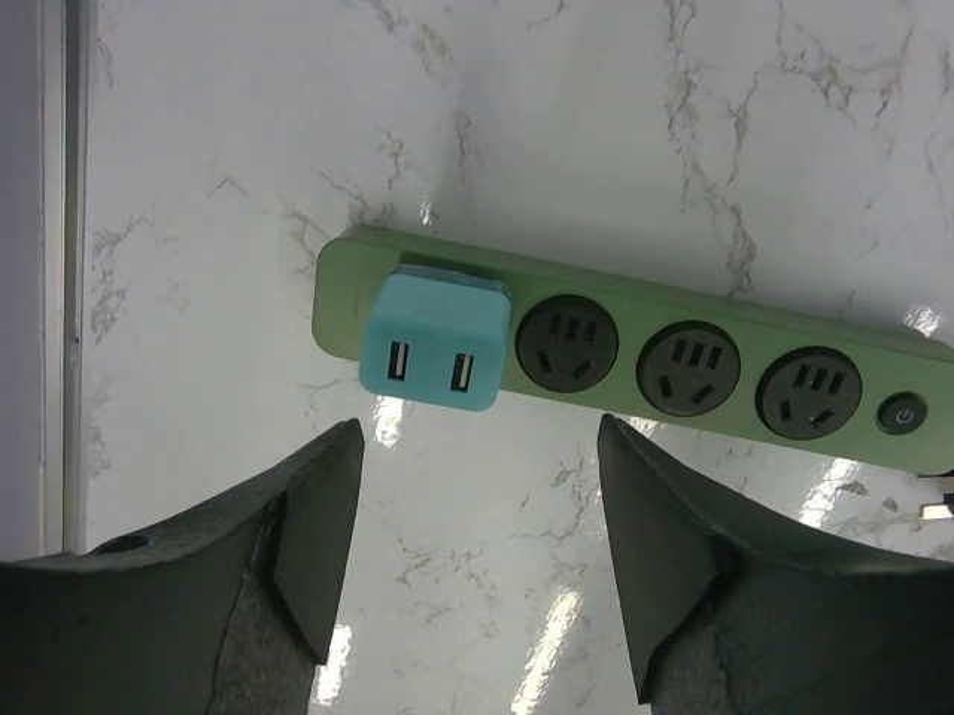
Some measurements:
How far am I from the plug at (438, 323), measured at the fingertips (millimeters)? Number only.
32
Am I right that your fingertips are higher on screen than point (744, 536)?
yes
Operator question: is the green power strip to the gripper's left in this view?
no
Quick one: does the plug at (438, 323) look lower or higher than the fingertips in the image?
higher
